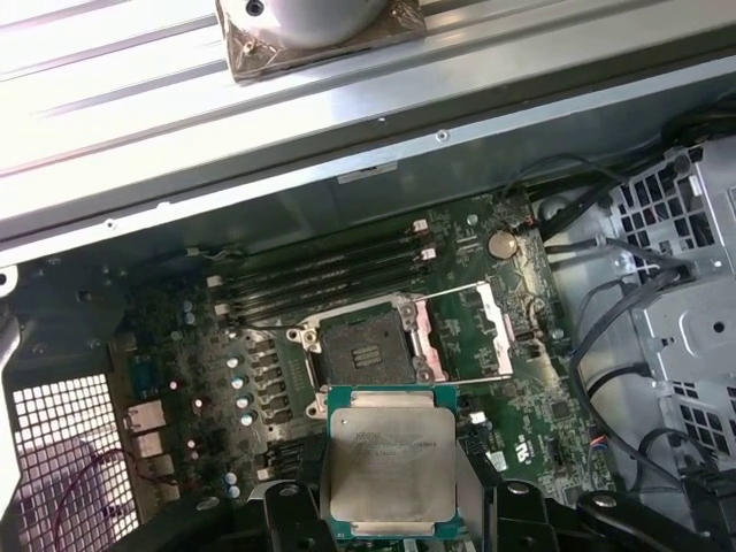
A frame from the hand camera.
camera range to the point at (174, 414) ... 31.3 cm.
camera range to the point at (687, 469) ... 26.8 cm.
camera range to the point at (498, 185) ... 32.6 cm.
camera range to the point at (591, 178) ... 34.3 cm.
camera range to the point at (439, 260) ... 32.8 cm.
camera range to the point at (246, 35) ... 35.7 cm.
